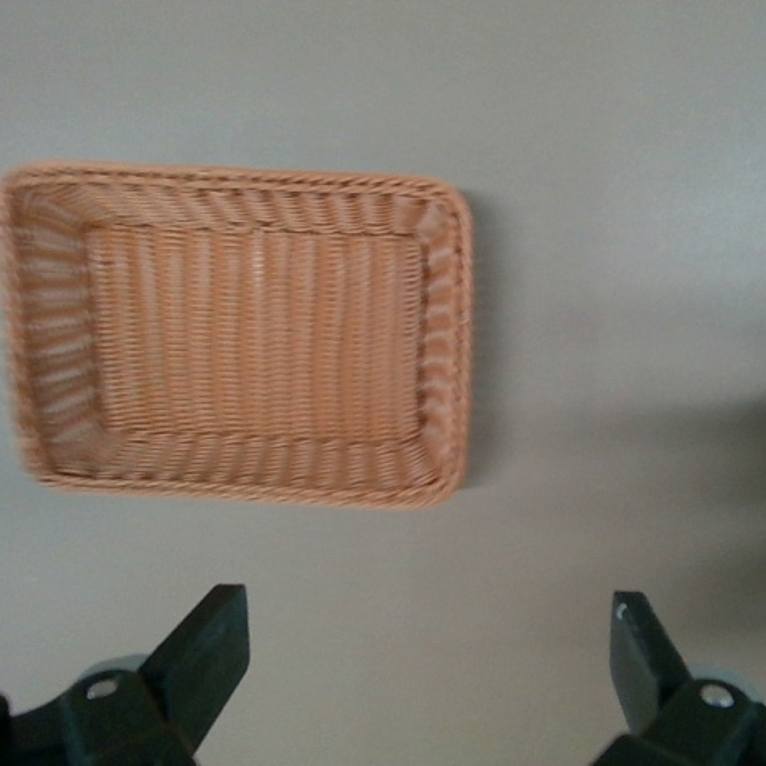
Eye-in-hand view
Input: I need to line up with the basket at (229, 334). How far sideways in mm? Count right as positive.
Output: -191
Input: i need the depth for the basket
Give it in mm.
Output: 515
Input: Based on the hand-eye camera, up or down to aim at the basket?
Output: up
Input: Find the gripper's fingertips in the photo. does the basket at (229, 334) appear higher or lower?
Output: higher
